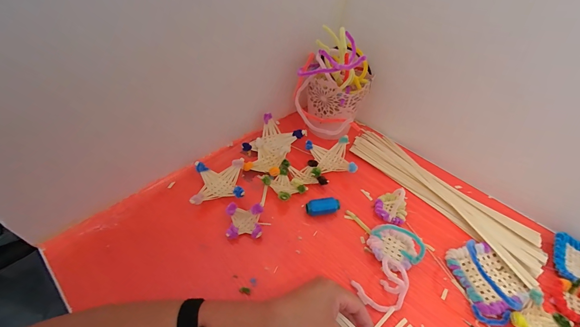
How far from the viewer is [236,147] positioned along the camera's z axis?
54.8cm

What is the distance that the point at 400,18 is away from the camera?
1.773 ft

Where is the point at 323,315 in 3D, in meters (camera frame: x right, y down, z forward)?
(0.037, 0.169, 0.304)

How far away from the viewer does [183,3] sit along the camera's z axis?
0.900 feet

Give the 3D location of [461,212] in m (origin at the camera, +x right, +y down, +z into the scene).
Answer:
(0.298, 0.086, 0.474)

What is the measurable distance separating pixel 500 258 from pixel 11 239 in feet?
3.334

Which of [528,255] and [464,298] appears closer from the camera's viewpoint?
[464,298]

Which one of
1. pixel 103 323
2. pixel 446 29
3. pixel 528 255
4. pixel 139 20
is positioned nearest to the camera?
pixel 139 20

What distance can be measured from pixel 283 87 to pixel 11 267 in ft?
2.617

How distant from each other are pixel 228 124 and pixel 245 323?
332 millimetres

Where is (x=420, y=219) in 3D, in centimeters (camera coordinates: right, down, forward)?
(22.2, 9.5, 46.6)

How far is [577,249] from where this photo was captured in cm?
44.0

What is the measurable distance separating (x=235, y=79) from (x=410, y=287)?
417 millimetres

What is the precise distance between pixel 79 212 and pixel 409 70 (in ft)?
2.103

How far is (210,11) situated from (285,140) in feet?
0.910

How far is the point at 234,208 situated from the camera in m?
0.428

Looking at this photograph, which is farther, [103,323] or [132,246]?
[132,246]

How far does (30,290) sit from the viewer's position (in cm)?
71.3

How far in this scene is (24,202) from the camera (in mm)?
305

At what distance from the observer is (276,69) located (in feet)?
1.749

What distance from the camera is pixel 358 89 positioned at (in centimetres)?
49.3

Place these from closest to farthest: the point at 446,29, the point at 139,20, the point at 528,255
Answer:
1. the point at 139,20
2. the point at 528,255
3. the point at 446,29

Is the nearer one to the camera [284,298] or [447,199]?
[284,298]
